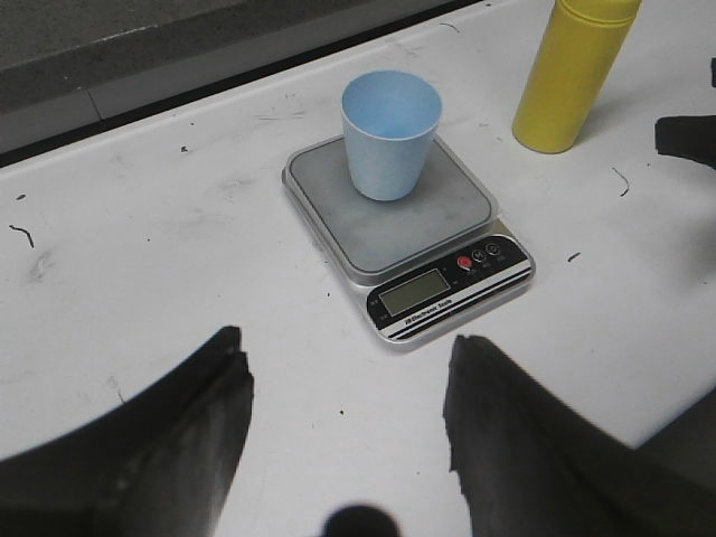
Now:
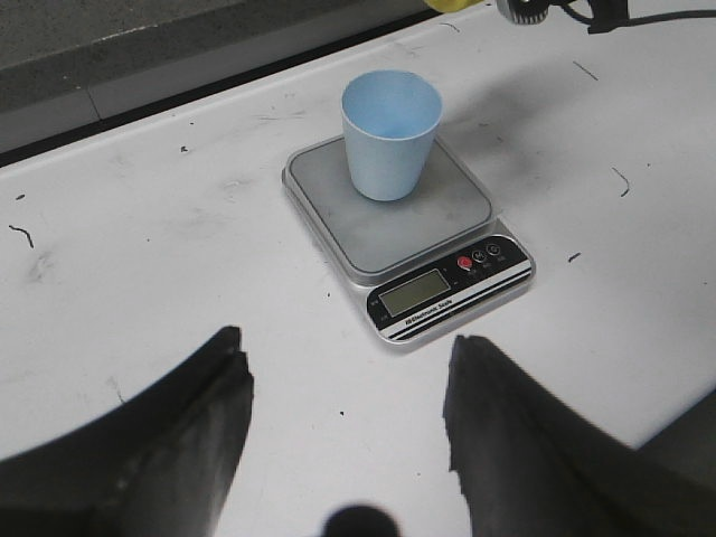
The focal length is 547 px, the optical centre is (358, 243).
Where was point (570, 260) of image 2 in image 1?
[569, 259]
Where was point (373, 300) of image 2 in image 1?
[372, 299]
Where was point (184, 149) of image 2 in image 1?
[184, 149]
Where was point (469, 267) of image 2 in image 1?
[469, 267]
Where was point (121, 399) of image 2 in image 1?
[121, 399]
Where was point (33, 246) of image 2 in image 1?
[33, 246]
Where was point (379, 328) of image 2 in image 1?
[379, 327]
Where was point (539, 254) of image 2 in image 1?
[539, 254]
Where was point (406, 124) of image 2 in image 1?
[406, 124]
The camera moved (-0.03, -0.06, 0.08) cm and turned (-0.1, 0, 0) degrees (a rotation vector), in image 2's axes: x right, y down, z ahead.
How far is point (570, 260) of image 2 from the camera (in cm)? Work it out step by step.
Match in image 1: (569, 259)
Lens distortion: small
Corrected for the turn = (569, 259) rotated by (0.1, 0, 0) degrees = (569, 258)
Disparity in y = 258 - 260 = -2 px, too small to triangulate
Estimated depth ≈ 47.0 cm
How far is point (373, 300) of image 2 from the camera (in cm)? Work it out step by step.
Match in image 1: (372, 299)
Lens distortion: small
Corrected for the turn = (372, 299) rotated by (0.1, 0, 0) degrees = (372, 298)
Disparity in y = 298 - 300 = -2 px, too small to triangulate
Estimated depth ≈ 41.7 cm
